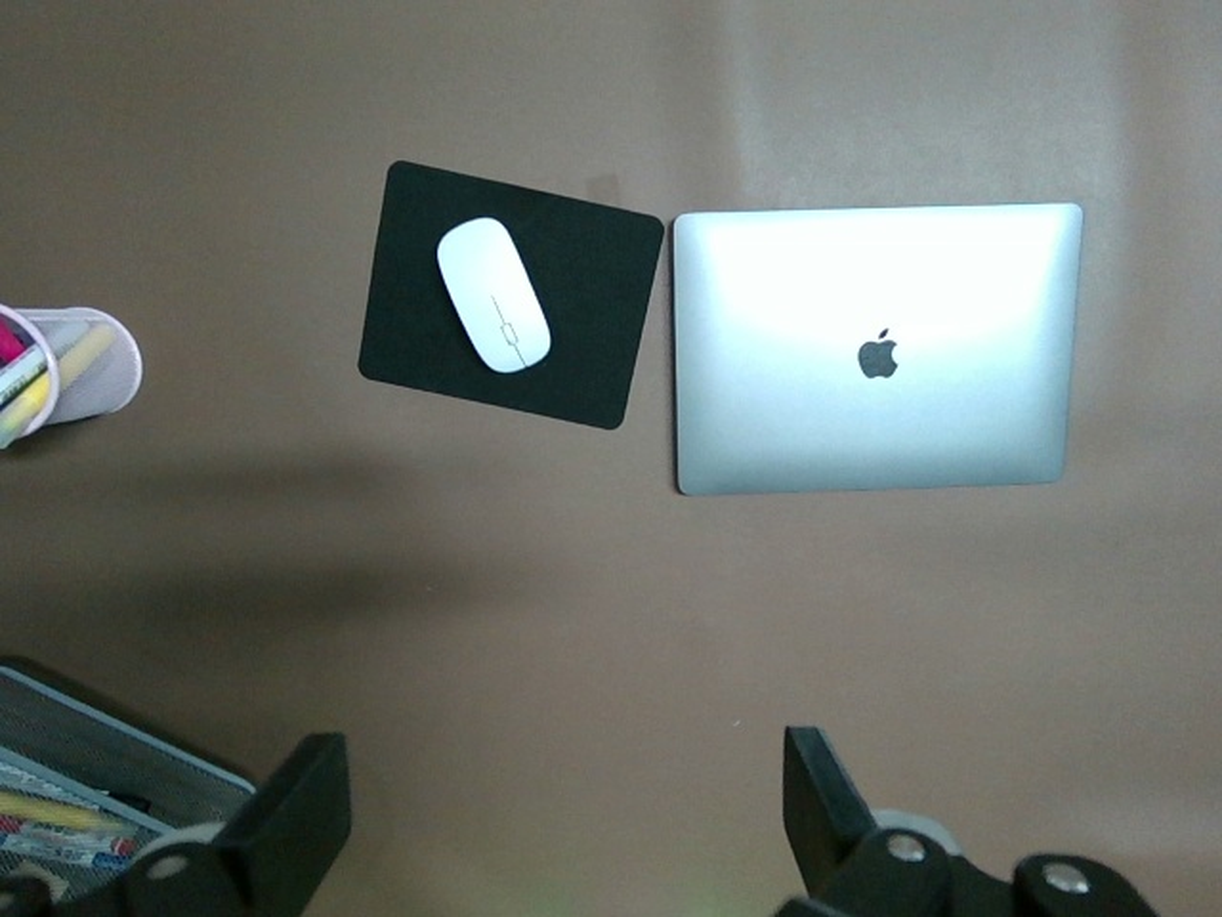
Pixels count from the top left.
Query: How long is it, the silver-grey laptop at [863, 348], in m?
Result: 0.300 m
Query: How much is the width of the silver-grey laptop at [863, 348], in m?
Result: 0.207 m
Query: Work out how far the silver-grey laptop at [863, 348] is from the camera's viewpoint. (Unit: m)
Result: 0.554 m
